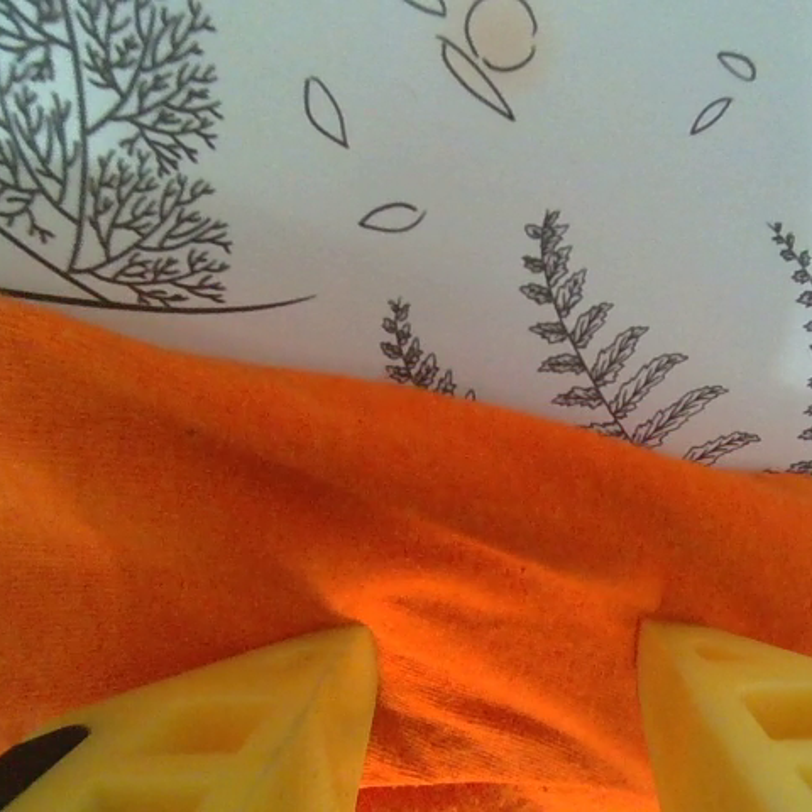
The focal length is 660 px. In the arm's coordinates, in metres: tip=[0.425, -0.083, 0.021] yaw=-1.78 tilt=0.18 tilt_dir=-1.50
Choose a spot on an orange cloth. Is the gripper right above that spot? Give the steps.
Orange cloth: pixel (159, 515)
Spot straight below the gripper: (503, 648)
Offset right in the picture ≈ -0.041 m
Offset up in the picture ≈ 0.026 m
Picture right, in the arm's axes = (cos(yaw), sin(yaw)) = (cos(-1.78), sin(-1.78)) = (-0.208, -0.978)
Picture up, in the arm's axes = (-sin(yaw), cos(yaw)) = (0.978, -0.208)
Move = offset right * picture right + offset up * picture up = -0.041 * (-0.208, -0.978) + 0.026 * (0.978, -0.208) = (0.034, 0.035) m
New position = tip + move = (0.425, -0.083) + (0.034, 0.035) = (0.459, -0.048) m
Length of the move = sqrt(0.034^2 + 0.035^2) = 0.049 m
Lined up (within 0.02 m)? 0.049 >= 0.02, so no
